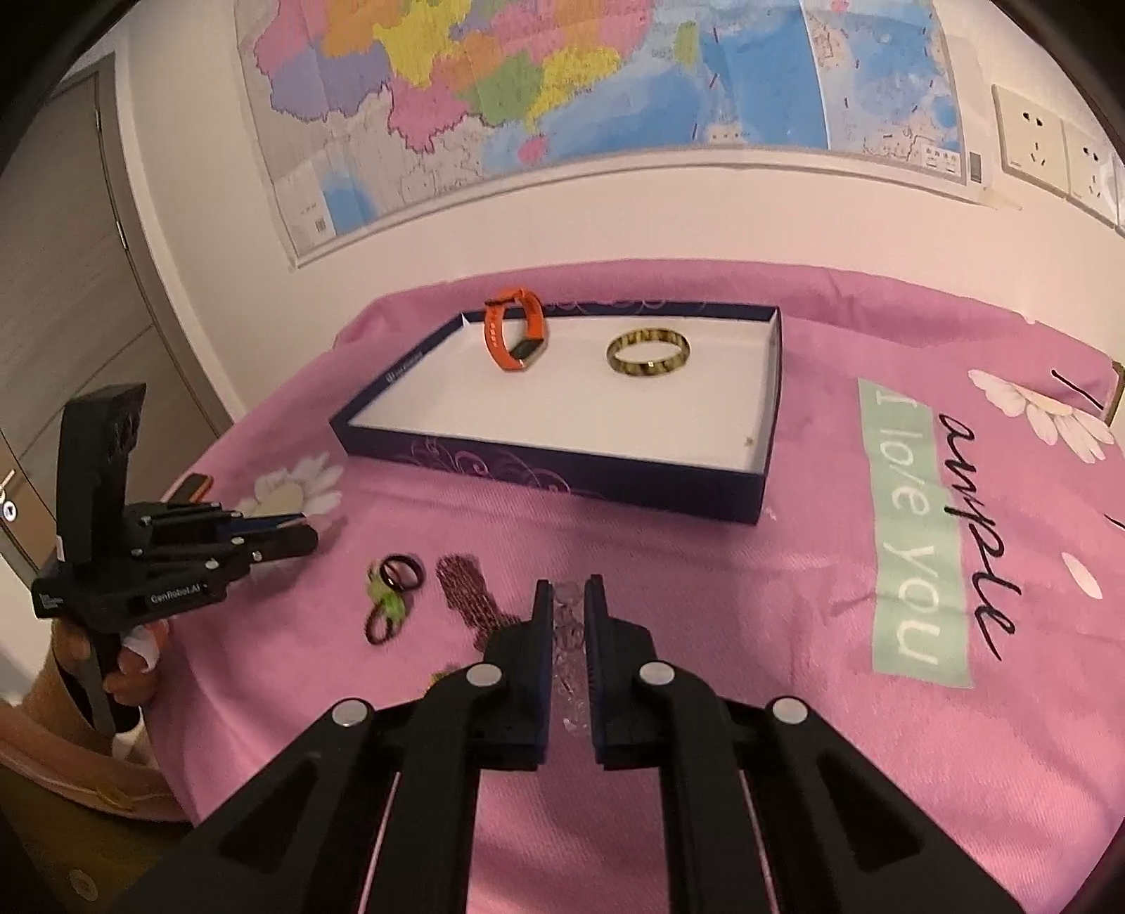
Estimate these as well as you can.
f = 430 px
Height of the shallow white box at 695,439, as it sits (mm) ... 30
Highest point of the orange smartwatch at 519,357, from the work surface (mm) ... 61
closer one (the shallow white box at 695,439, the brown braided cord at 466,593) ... brown braided cord
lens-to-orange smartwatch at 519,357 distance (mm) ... 333
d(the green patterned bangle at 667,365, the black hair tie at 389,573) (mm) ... 218
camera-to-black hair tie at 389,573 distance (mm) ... 196
